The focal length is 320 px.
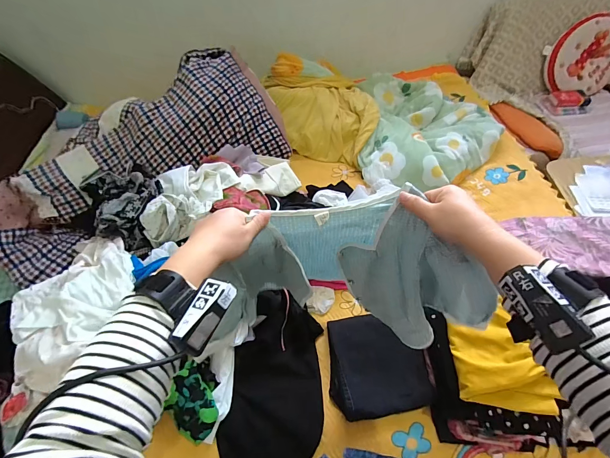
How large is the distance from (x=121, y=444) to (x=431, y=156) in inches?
47.27

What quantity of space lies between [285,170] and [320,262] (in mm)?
603

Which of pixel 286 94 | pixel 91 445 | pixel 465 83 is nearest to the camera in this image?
pixel 91 445

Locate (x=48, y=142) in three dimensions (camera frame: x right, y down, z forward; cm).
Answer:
(-119.8, -40.4, 149.2)

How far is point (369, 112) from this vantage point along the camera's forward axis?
1.311m

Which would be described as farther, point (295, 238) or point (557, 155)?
point (557, 155)

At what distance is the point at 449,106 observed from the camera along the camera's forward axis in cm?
141.4

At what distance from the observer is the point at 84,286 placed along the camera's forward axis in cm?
78.6

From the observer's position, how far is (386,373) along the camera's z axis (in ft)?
2.764

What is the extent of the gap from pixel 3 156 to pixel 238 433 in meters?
1.445

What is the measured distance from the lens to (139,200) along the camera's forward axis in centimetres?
100.5

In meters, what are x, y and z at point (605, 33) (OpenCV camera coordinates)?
(1.367, -0.891, 1.451)

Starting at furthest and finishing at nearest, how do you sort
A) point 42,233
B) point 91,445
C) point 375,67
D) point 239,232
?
point 375,67
point 42,233
point 239,232
point 91,445

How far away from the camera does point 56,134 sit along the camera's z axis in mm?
1546

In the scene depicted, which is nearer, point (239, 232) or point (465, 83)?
point (239, 232)

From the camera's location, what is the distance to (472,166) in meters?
1.229

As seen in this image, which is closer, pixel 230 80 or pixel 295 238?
pixel 295 238

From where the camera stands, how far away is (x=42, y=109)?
154.8 cm

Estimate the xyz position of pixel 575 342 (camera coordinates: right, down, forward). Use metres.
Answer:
(0.207, 0.087, 0.244)

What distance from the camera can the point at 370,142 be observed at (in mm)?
1294

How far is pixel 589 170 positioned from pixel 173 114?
1.587 m

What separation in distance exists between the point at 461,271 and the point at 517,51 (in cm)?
164.5

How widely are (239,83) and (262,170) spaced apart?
0.340 meters
